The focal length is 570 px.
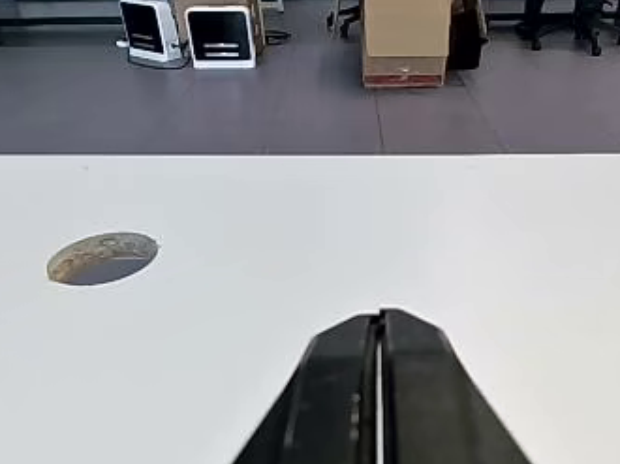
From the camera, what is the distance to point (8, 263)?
323 millimetres

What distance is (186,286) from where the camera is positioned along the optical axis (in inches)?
11.47

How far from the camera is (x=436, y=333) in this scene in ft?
0.265

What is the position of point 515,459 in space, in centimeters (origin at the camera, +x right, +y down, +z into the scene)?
(2.3, 2.5, 6.0)

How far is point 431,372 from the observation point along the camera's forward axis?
0.233ft

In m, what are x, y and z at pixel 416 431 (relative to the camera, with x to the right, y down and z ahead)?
(0.012, 0.023, 0.063)

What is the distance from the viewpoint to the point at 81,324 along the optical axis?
0.907 ft

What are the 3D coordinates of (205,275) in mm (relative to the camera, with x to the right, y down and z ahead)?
(-51, 22, 298)

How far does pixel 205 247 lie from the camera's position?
31.9 cm

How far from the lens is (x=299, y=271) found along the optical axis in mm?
295

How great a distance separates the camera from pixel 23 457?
220 millimetres

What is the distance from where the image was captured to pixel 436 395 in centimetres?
6.7
